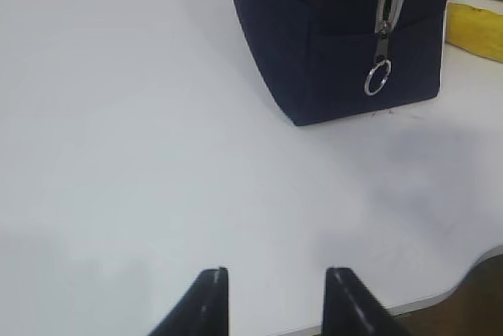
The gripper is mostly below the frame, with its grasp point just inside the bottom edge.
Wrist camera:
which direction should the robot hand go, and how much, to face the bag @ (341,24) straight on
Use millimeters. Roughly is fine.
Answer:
Right by 49 millimetres / up by 49 millimetres.
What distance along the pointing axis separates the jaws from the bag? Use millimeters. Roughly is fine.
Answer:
272 millimetres.
